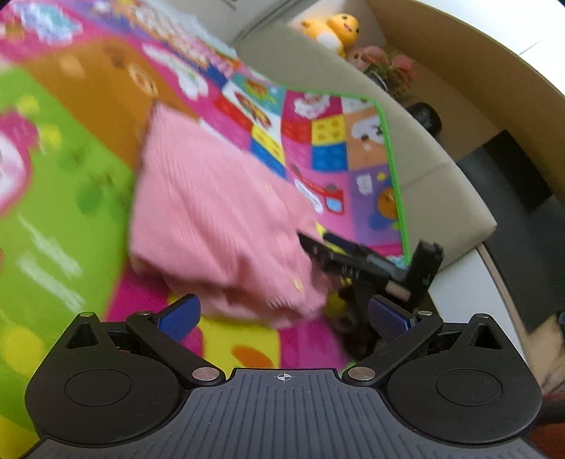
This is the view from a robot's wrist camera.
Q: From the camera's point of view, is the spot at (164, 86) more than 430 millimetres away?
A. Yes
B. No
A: B.
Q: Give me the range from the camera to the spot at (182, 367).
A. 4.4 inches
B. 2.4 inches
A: B.
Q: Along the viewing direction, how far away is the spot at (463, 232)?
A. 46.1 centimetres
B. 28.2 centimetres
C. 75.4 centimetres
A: A.
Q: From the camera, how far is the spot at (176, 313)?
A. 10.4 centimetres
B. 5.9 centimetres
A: A.
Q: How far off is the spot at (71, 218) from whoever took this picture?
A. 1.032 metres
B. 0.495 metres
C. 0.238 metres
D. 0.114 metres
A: D.
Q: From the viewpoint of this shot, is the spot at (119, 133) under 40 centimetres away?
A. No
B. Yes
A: B.
